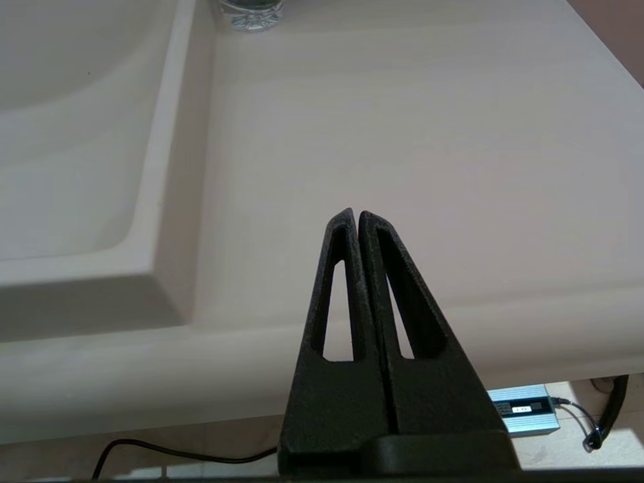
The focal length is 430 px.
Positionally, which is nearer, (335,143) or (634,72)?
(335,143)

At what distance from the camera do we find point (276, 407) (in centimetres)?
24.2

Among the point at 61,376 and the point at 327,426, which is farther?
the point at 61,376

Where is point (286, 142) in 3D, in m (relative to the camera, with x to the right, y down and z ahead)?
(-0.027, -0.077, 0.335)

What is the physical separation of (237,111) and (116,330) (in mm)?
202

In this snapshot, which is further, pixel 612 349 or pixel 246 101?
pixel 246 101

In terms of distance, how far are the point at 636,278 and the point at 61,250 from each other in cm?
38.6

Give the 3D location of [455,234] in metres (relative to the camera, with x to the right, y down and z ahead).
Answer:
(0.087, -0.005, 0.279)

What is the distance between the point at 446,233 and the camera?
11.02 inches

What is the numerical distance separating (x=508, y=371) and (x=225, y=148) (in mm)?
250

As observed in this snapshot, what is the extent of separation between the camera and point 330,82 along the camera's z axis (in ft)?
1.237

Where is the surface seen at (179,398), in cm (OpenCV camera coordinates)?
(-7.8, 8.6, 23.7)

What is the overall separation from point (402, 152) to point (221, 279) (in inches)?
6.43

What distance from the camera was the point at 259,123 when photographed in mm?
349

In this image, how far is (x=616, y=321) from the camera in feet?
0.785

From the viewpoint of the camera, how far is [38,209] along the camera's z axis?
0.352 meters

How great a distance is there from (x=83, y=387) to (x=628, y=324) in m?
0.304

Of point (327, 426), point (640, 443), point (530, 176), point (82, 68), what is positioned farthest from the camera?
point (640, 443)

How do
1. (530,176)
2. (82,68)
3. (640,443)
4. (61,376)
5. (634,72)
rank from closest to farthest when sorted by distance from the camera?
(61,376)
(530,176)
(82,68)
(634,72)
(640,443)

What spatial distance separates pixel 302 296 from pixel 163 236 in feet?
0.273

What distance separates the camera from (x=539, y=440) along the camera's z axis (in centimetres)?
99.4

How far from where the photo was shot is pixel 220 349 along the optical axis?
235mm

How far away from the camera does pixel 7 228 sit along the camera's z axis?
1.122 feet
